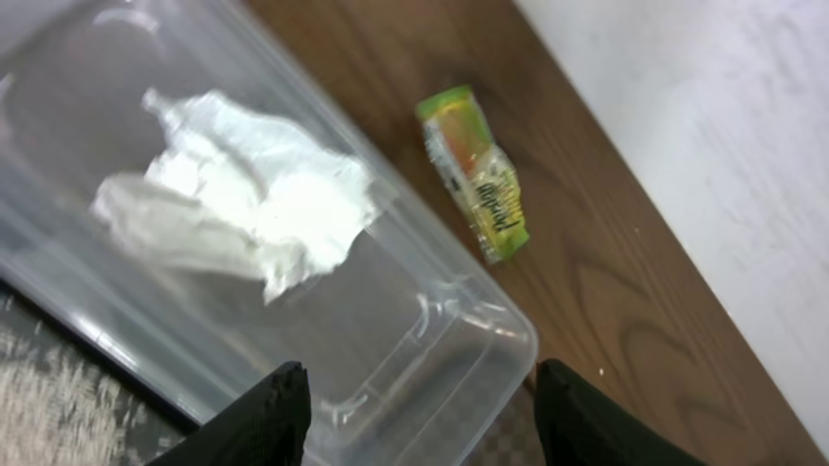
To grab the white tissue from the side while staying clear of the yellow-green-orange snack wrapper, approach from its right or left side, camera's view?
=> left
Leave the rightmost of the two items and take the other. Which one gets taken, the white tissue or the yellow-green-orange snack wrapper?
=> the white tissue
